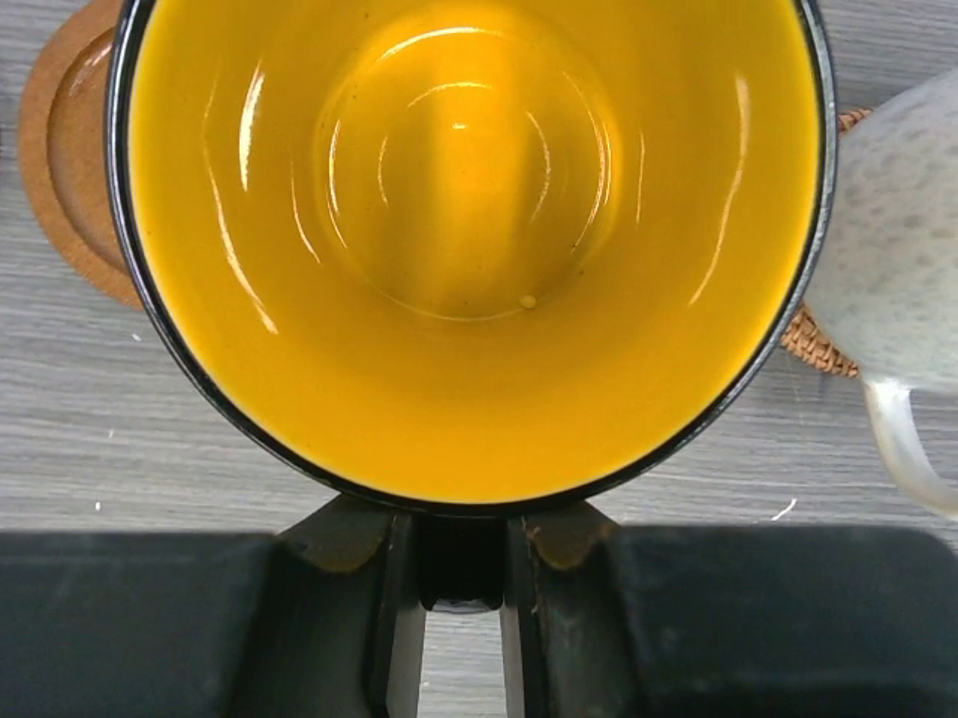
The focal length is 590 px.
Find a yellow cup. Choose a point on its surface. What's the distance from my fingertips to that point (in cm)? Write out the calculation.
Where the fingertips would meet: pixel (462, 436), depth ~ 14.9 cm
Yellow cup: pixel (470, 250), depth ~ 14.4 cm
Forward = object depth - fingertip depth = 14.4 - 14.9 = -0.5 cm
Right of the fingertips ~ 0.2 cm
Down from the fingertips ~ -4.6 cm
Distance = sqrt(forward**2 + right**2 + down**2) = sqrt((-0.5)**2 + 0.2**2 + (-4.6)**2) = 4.6 cm
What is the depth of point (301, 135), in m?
0.117
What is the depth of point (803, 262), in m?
0.077
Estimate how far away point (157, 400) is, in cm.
20.8
